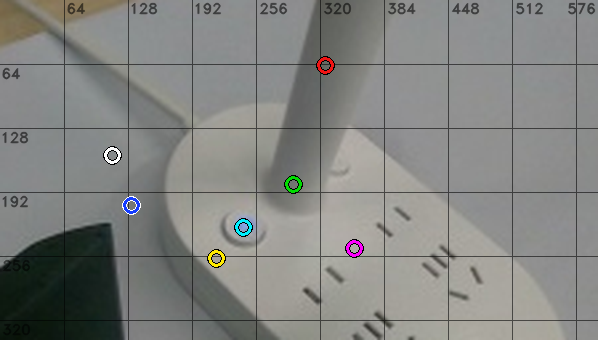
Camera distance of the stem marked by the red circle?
About 17.3 centimetres.
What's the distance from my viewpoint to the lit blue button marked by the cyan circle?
About 21.4 centimetres.
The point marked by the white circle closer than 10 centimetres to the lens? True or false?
False.
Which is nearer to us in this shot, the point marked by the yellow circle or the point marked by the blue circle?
The point marked by the yellow circle.
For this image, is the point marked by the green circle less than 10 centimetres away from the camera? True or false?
False.
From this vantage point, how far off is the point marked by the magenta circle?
About 22.1 centimetres.
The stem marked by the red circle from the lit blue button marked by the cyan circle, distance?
About 7.3 centimetres.
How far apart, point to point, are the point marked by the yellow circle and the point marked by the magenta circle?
About 5.3 centimetres.
